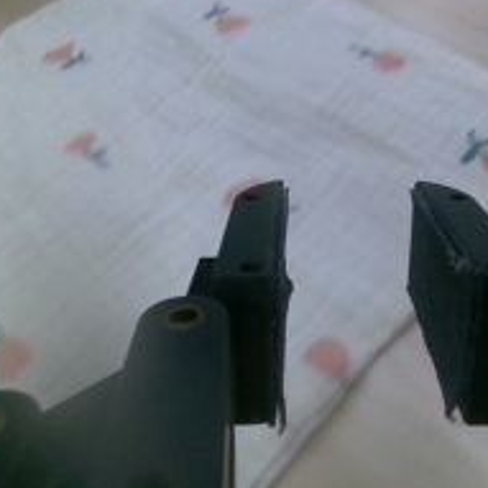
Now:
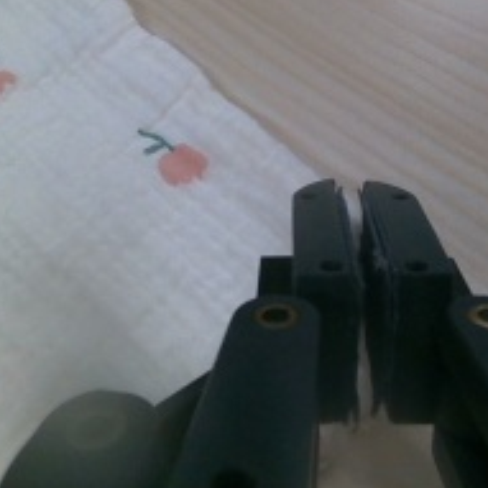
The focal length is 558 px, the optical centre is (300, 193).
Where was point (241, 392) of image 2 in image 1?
on the gripper
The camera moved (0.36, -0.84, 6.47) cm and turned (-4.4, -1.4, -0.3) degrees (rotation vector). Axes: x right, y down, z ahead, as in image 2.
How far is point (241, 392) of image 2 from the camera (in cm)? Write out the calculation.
Match in image 1: it moves with the camera, so can't triangulate
Depth ≈ 5.6 cm
